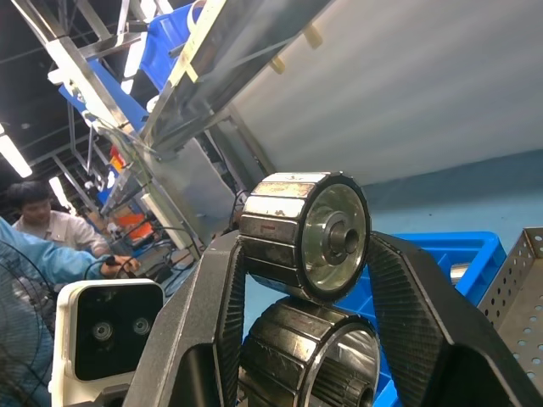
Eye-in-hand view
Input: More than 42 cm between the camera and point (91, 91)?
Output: yes
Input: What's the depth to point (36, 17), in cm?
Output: 91.7 cm
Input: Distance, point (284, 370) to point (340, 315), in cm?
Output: 2.0 cm
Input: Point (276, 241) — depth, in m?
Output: 0.086 m
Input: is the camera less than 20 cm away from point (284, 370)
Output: yes
